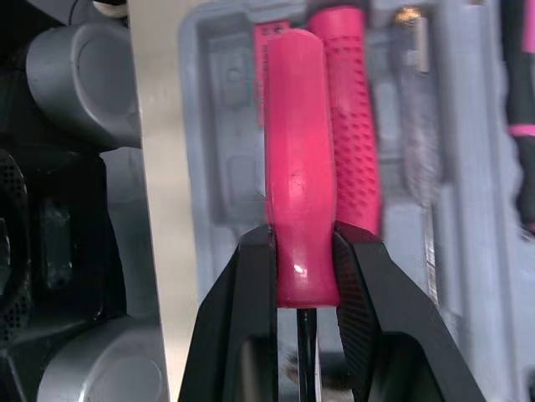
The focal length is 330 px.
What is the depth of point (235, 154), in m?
0.156
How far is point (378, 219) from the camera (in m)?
0.143
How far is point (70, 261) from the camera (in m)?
0.226
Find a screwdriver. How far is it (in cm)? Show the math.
Position in the image: (410, 45)
Endpoints: (404, 157), (438, 154)
Span in pixels = sqrt((438 - 404)^2 + (157 - 154)^2) = 34 px
True span ≈ 1.4 cm
Depth = focal length * true span / span in pixels = 330 * 1.4 / 34 = 13.6 cm
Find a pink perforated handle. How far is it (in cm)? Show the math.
Position in the image: (299, 161)
Endpoints: (294, 29), (305, 307)
Span in pixels = sqrt((305 - 294)^2 + (307 - 29)^2) = 278 px
True span ≈ 7.8 cm
Depth = focal length * true span / span in pixels = 330 * 7.8 / 278 = 9.3 cm
